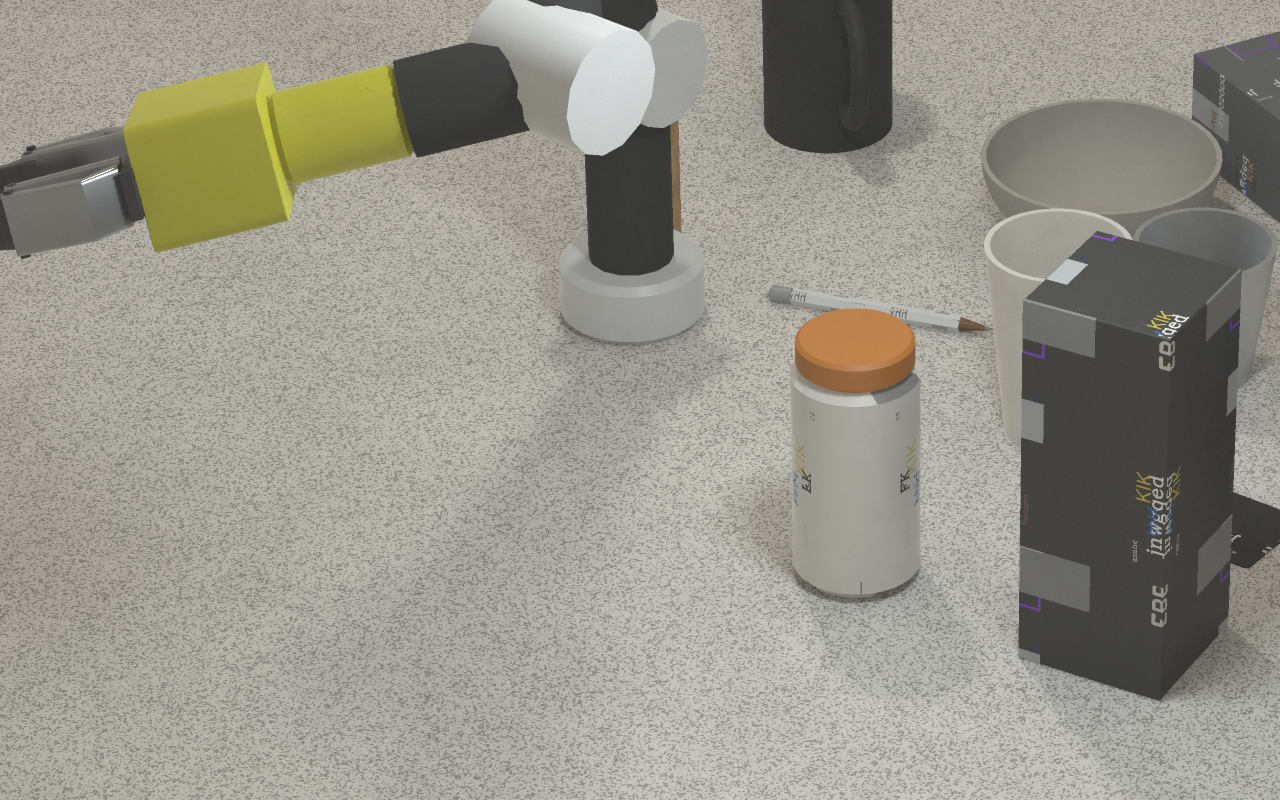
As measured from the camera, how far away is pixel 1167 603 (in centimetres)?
233.2

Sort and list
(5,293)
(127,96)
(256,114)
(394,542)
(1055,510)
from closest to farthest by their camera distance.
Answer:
(256,114) → (1055,510) → (394,542) → (5,293) → (127,96)

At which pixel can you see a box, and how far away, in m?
(1127, 462), 2.299 m

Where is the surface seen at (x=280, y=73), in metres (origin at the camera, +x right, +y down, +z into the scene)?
(-0.209, -0.190, 2.922)

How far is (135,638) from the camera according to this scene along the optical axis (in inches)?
95.51

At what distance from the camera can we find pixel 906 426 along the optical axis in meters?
2.392

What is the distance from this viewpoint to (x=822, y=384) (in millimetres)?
2377

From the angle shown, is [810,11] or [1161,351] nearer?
[1161,351]

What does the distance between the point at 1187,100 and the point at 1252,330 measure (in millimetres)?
319

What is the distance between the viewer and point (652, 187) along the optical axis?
2617mm

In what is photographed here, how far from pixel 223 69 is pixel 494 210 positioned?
9.42 inches

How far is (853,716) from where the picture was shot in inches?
92.64

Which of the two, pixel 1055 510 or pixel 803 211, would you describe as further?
pixel 803 211

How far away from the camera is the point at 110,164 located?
220.3 cm

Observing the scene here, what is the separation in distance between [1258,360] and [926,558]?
10.05 inches

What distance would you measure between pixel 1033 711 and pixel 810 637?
4.79 inches

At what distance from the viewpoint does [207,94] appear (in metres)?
2.228

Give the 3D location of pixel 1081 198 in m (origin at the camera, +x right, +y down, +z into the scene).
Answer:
(0.242, -0.110, 2.759)

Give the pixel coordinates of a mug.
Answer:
(827, 73)
